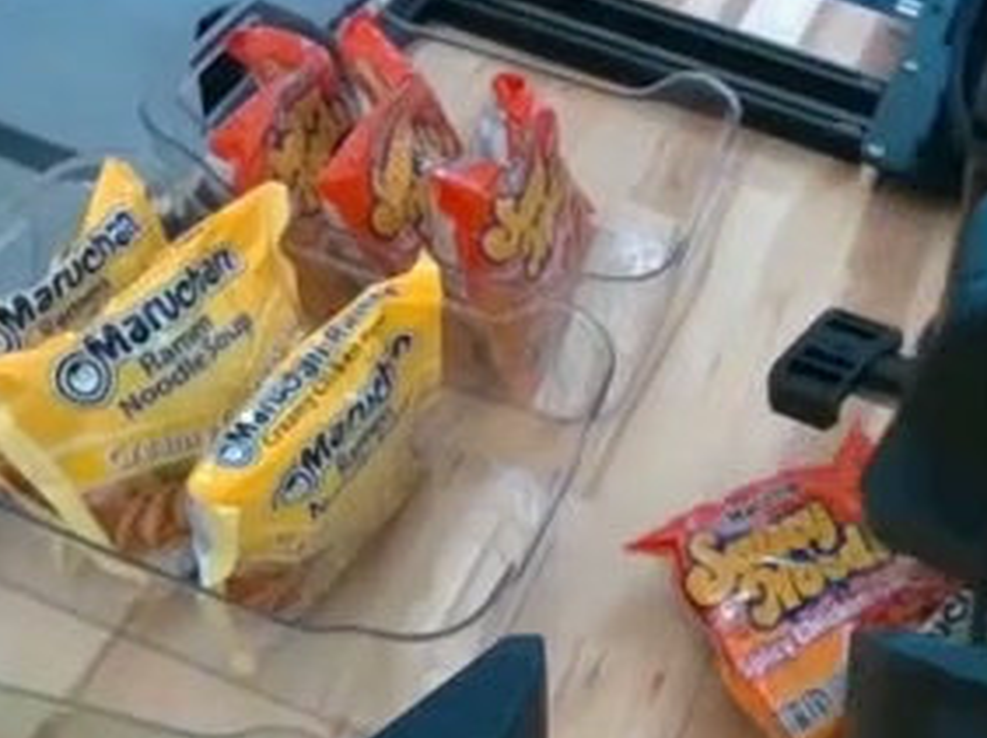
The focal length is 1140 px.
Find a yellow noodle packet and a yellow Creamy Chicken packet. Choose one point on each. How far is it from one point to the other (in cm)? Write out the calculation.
Yellow noodle packet: pixel (110, 403), depth ≈ 43.2 cm
Yellow Creamy Chicken packet: pixel (306, 477), depth ≈ 40.9 cm
Difference across the image ≈ 8.6 cm
Depth difference = 43.2 - 40.9 = 2.3 cm
Straight-line distance = sqrt(difference across the image^2 + depth difference^2) = sqrt(8.6^2 + 2.3^2) = 8.9 cm
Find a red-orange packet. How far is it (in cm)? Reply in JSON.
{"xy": [785, 578], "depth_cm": 47.5}
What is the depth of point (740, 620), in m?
0.462
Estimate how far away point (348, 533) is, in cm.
46.3
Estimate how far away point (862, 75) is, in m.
0.757
